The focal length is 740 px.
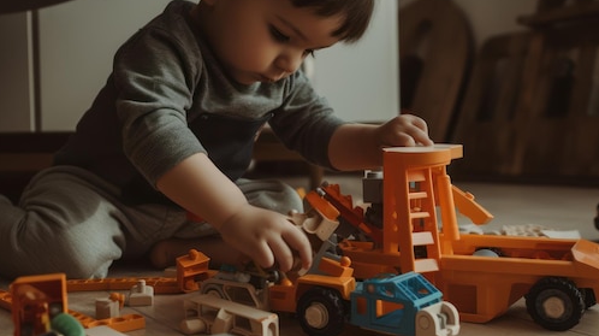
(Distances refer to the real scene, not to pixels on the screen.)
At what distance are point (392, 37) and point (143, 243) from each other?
3.05 ft

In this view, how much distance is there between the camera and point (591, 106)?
7.38ft

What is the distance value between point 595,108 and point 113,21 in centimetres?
147

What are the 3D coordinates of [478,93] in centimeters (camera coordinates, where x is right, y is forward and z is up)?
(61, 259, 26)

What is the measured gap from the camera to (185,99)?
32.7 inches

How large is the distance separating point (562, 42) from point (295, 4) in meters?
1.80

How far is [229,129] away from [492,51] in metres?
1.82

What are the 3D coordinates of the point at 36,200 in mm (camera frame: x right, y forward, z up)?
(-342, 957, -42)

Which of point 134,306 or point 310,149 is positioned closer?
point 134,306

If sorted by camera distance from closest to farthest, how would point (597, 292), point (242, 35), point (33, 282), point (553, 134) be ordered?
point (33, 282), point (597, 292), point (242, 35), point (553, 134)

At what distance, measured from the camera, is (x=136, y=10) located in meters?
1.48

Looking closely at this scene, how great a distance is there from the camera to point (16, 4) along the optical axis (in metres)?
1.33

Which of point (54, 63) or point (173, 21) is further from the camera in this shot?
point (54, 63)

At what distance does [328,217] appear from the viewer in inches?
27.0

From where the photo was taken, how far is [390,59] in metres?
1.73

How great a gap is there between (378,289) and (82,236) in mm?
442

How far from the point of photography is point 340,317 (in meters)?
0.61

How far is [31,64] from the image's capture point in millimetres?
1456

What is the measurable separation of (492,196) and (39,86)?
1088 millimetres

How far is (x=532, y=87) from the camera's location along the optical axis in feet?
7.70

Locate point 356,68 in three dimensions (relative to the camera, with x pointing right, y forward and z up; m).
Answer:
(0.13, 1.67, 0.22)

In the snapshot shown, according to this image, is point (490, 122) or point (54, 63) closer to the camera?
point (54, 63)

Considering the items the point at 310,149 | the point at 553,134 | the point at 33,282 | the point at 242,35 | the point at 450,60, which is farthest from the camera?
the point at 450,60
